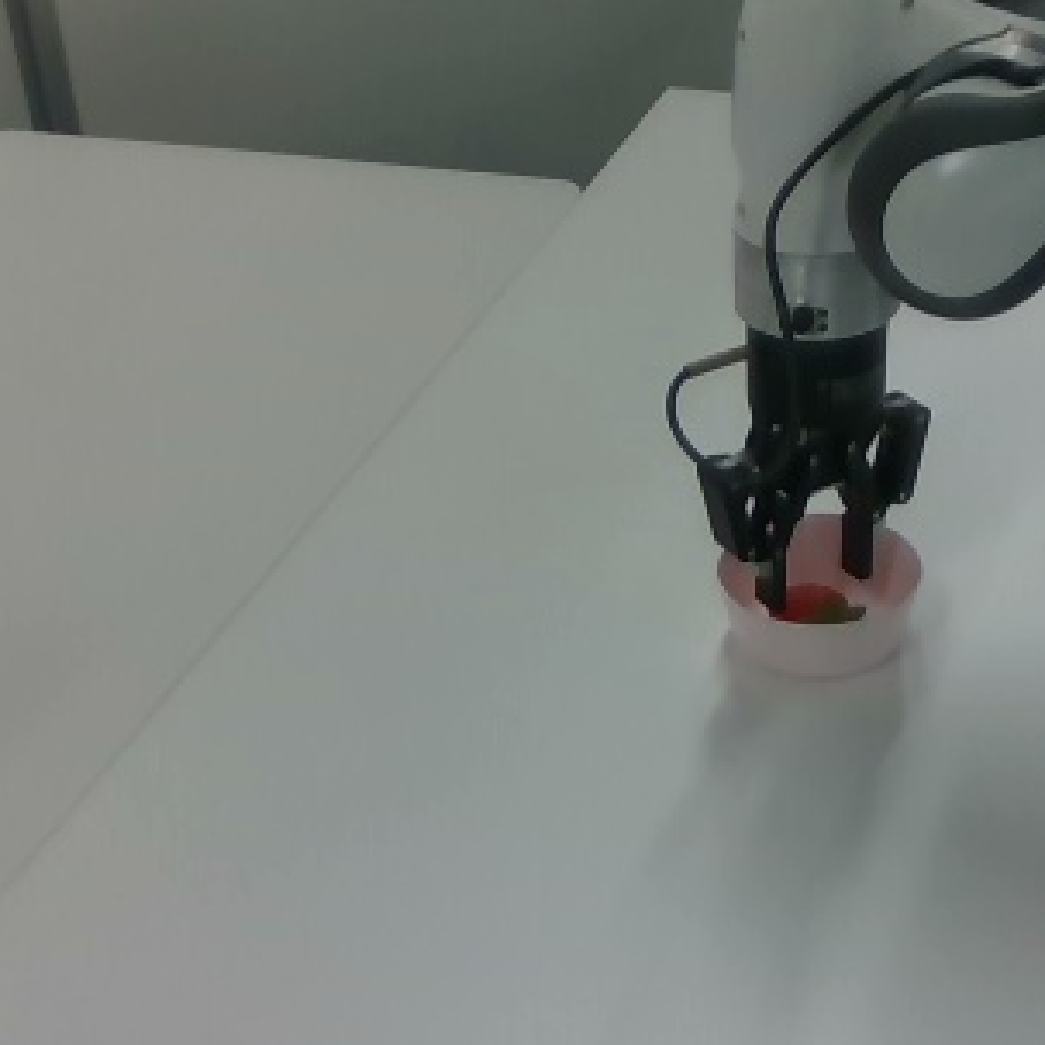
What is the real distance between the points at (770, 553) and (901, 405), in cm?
11.1
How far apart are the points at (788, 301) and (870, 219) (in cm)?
12.1
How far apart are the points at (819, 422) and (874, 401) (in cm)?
3.3
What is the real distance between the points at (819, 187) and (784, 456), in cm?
16.1
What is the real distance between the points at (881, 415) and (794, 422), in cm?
7.0
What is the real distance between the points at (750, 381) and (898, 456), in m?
0.111
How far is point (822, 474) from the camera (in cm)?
114.8
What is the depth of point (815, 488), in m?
1.151
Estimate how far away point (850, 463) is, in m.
1.145
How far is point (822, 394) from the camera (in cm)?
109.1
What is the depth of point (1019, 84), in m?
0.940
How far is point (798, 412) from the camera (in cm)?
109.9
